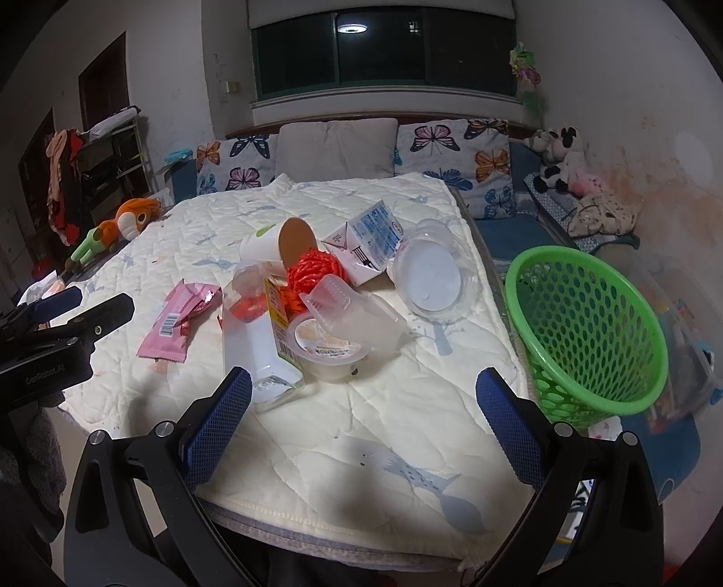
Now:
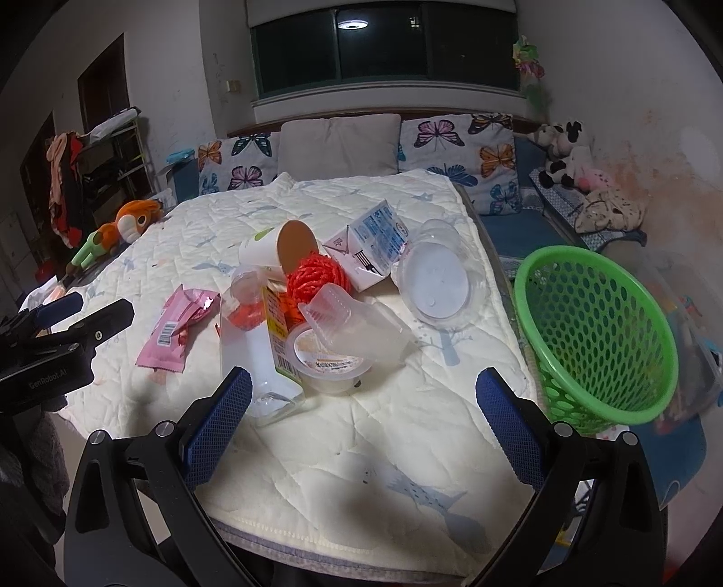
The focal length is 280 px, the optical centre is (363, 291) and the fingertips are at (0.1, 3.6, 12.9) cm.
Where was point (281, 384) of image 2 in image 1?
[282, 368]
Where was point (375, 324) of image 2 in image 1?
[372, 313]
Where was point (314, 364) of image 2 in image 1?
[313, 350]
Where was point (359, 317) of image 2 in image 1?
[357, 304]
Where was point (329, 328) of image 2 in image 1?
[328, 315]
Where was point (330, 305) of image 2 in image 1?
[330, 294]
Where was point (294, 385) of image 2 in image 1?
[295, 370]
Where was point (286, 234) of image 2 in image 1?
[286, 231]
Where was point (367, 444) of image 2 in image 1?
[363, 429]
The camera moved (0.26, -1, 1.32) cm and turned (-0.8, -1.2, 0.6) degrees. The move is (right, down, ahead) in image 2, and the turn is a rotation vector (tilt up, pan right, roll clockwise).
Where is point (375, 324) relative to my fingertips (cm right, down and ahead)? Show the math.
In image 1: (372, 313)
Lens distortion: small
With the camera's turn undone = (372, 313) rotated by (0.8, 1.2, -0.6) degrees = (378, 309)
Disparity in y = 309 - 324 = -15 px
Pixels from centre = 309 - 291 = 18 px
Depth = (focal length · move down - pixels from centre · move ahead) / disparity = (280 · (-1) - 18 · 1.32) / (-15) = (-280 - 23.76) / (-15) = -303.76 / (-15) = 20.3 cm
Right of the camera = (x - centre x) · depth / focal length = (375 - 363) · 20.3 / 280 = 0.9 cm
Down from the camera = (y - centre y) · depth / focal length = (324 - 291) · 20.3 / 280 = 2.4 cm
Offset = (right, down, depth) - fingertips = (0.9, 2.4, 20.3) - (0.1, 3.6, 12.9) = (0.8, -1.2, 7.4) cm
Between the fingers? no
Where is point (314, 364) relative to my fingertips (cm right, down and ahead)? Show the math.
In image 1: (313, 350)
Lens distortion: small
With the camera's turn undone = (313, 350) rotated by (0.8, 1.2, -0.6) degrees = (320, 346)
Disparity in y = 346 - 364 = -18 px
Pixels from centre = 346 - 291 = 55 px
Depth = (focal length · move down - pixels from centre · move ahead) / disparity = (280 · (-1) - 55 · 1.32) / (-18) = (-280 - 72.6) / (-18) = -352.6 / (-18) = 19.6 cm
Right of the camera ≈ -3.6 cm
Down from the camera ≈ 5.3 cm
Offset = (right, down, depth) - fingertips = (-3.6, 5.3, 19.6) - (0.1, 3.6, 12.9) = (-3.7, 1.7, 6.7) cm
Between the fingers? no
